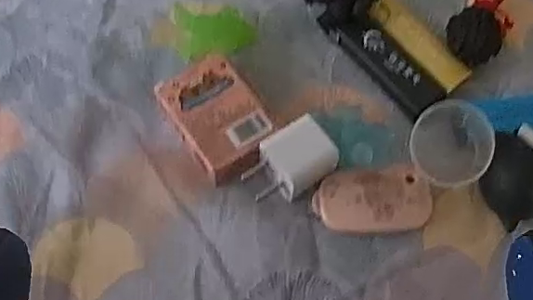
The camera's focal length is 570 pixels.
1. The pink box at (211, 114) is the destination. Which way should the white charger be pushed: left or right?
left
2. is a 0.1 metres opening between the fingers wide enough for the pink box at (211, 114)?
Yes
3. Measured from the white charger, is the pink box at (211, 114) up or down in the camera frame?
up
